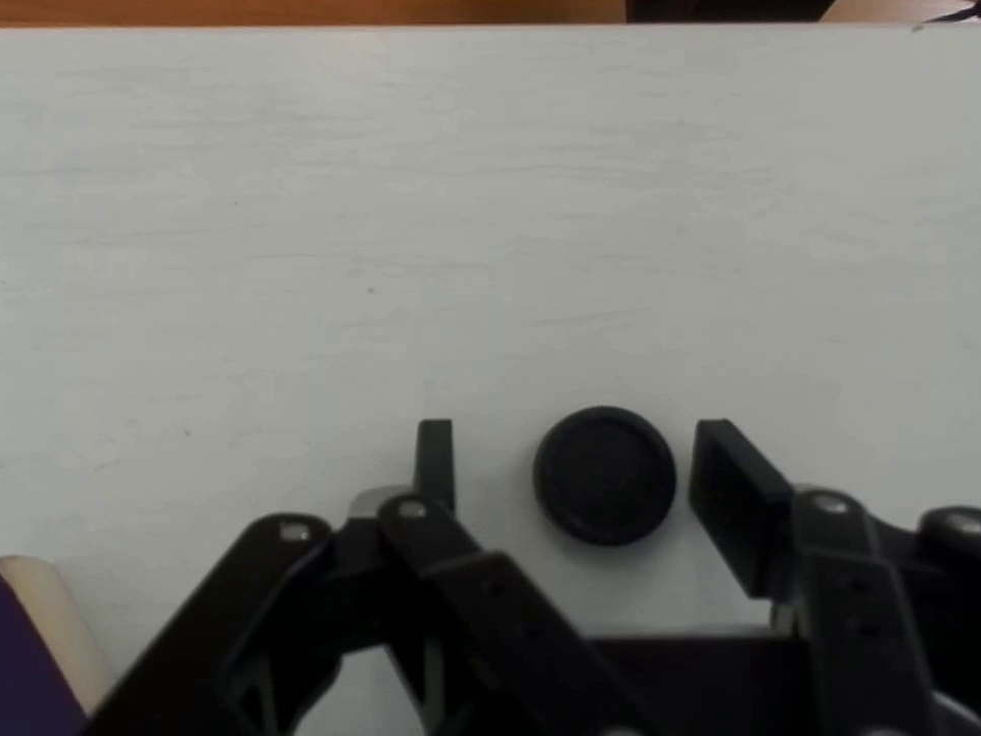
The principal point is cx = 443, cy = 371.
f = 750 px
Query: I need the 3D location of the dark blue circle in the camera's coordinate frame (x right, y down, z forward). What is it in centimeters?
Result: (3.6, 2.3, 16.7)
